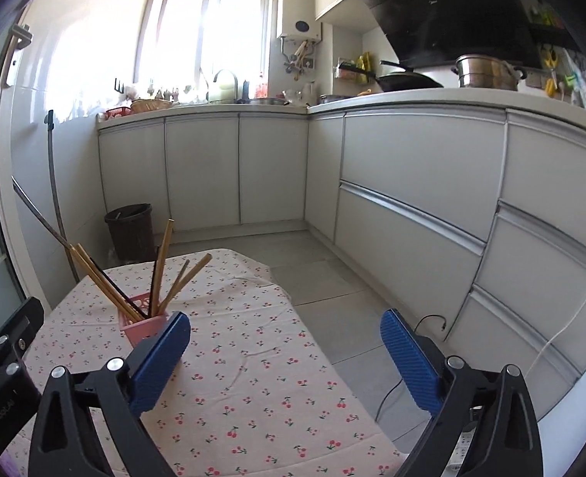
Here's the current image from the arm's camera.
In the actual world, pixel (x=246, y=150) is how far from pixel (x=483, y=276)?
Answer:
1211 mm.
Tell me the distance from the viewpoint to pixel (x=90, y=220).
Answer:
850 mm.
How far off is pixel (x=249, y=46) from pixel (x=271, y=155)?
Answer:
1138 mm.
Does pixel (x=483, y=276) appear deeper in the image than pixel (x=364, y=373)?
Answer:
Nope.
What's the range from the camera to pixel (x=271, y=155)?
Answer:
1288 mm.
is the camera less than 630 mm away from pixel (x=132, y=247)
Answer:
Nope.
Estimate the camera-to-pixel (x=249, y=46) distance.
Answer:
1457 mm.
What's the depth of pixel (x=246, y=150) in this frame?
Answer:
1231 mm.
